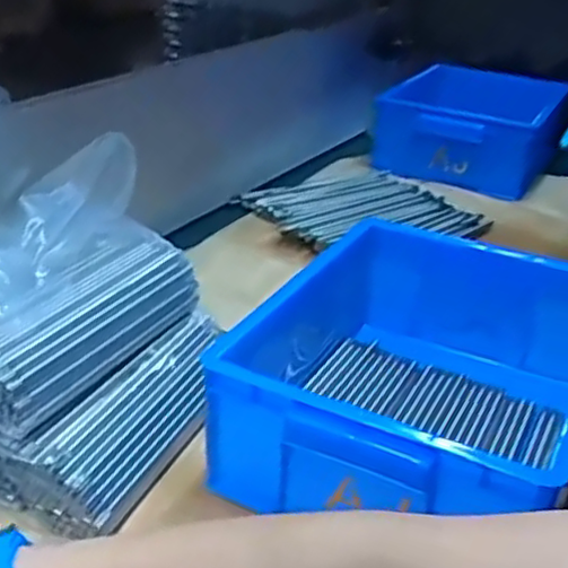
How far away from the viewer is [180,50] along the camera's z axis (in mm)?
1492

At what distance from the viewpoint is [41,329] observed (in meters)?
0.59

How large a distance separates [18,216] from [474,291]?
1.477 feet

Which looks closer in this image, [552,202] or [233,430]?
[233,430]

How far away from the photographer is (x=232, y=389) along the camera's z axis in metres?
0.57

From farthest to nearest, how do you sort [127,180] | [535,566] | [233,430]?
[127,180] → [233,430] → [535,566]

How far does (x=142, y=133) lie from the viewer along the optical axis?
1443 mm

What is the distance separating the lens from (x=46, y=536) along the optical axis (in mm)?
568

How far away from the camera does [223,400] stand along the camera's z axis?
58.1 centimetres

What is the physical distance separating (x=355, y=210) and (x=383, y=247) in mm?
394

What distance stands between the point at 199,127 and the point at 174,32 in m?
0.19

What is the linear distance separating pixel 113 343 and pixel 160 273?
0.09m

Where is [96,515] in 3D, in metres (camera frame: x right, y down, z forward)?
(-0.135, 0.166, 0.546)

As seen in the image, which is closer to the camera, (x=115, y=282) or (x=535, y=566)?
(x=535, y=566)

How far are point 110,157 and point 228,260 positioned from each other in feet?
0.69

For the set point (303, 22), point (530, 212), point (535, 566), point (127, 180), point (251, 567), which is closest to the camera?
point (535, 566)

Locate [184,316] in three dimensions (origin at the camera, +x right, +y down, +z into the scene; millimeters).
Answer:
(-90, 30, 702)

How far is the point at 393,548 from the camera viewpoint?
37.2 centimetres

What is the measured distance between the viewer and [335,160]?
1327 millimetres

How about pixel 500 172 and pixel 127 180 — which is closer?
pixel 127 180

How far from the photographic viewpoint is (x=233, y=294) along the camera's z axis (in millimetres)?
905

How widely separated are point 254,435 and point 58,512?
6.12 inches

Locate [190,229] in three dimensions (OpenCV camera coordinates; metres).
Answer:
(-0.140, -0.081, 1.161)
